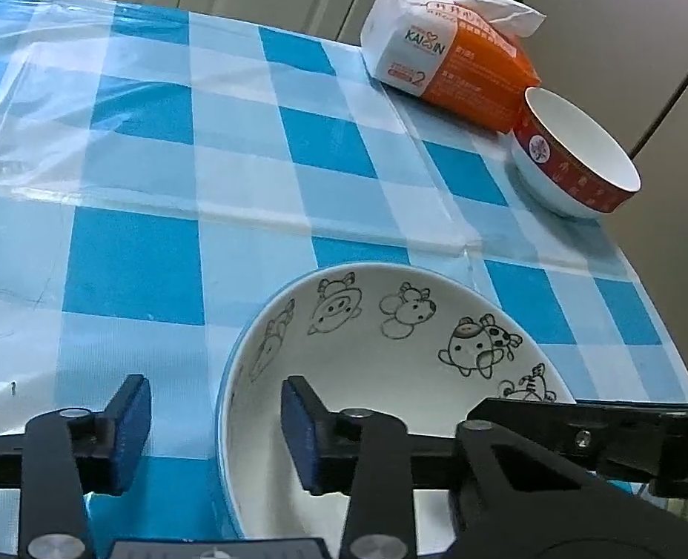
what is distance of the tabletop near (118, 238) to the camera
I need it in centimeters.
21.5 centimeters

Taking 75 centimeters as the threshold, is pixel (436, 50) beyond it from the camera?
no

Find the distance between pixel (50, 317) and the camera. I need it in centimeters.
17.9 centimeters

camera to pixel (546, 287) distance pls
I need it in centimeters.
32.7 centimeters

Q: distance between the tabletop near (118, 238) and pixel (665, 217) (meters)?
0.709 meters

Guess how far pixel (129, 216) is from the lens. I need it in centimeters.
22.4 centimeters

